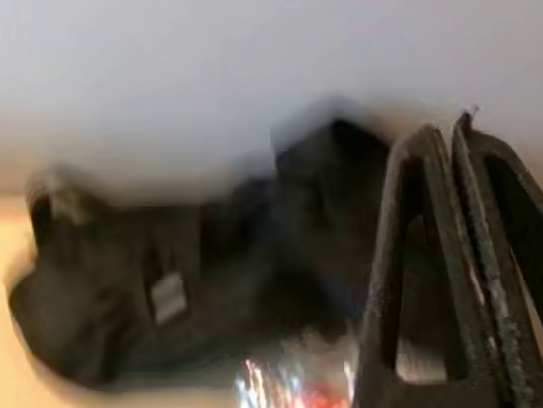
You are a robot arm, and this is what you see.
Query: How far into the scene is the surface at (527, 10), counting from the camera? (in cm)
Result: 64.6 centimeters.
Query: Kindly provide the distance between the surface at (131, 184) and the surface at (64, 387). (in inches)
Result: 9.8 inches.
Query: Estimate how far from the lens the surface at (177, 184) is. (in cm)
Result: 88.3 centimeters.
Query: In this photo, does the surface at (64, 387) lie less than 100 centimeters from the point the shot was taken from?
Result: Yes.
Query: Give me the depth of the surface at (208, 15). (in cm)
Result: 68.8 centimeters.
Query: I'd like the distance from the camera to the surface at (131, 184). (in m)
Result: 0.891 meters.
